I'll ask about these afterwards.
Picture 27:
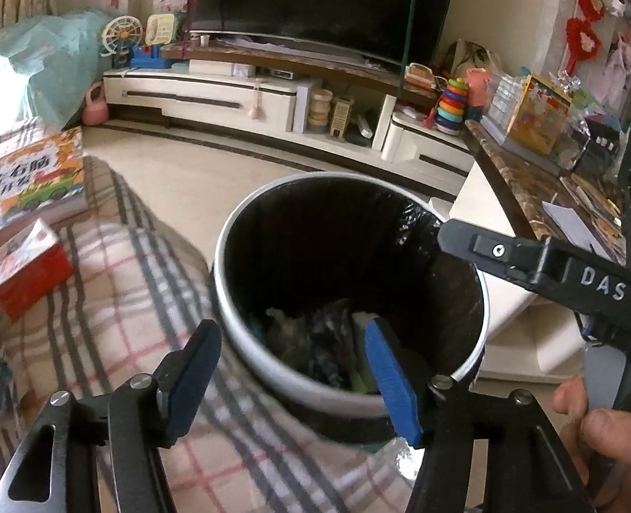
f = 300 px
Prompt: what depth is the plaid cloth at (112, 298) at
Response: about 153 millimetres

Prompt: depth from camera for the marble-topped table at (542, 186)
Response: about 573 millimetres

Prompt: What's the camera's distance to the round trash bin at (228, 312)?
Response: about 154 millimetres

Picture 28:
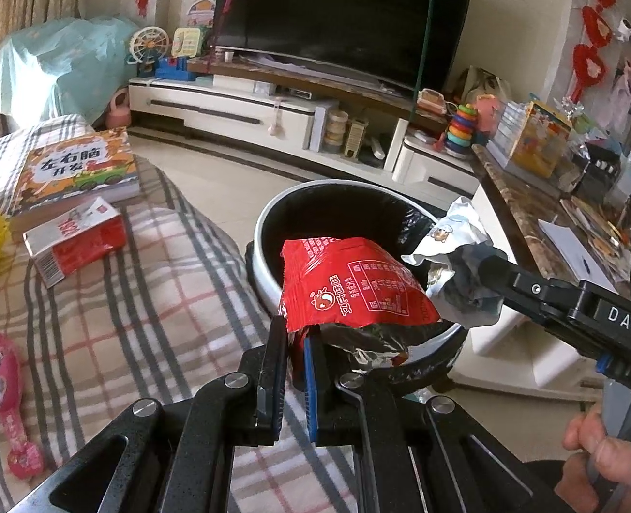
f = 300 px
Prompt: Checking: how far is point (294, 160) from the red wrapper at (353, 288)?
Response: about 1350 millimetres

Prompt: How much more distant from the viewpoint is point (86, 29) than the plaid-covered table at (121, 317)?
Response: about 845 millimetres

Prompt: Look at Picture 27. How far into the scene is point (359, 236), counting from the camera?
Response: about 289 millimetres

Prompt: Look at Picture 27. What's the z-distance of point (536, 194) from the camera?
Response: about 524 millimetres

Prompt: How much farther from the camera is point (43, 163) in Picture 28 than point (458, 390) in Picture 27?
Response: 169 millimetres

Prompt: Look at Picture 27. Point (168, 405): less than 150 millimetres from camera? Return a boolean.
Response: true

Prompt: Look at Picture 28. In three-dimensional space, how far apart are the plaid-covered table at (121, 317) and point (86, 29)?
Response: about 2101 millimetres

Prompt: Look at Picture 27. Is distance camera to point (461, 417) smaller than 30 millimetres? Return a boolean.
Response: false

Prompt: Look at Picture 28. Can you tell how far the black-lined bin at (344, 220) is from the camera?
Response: about 332 millimetres

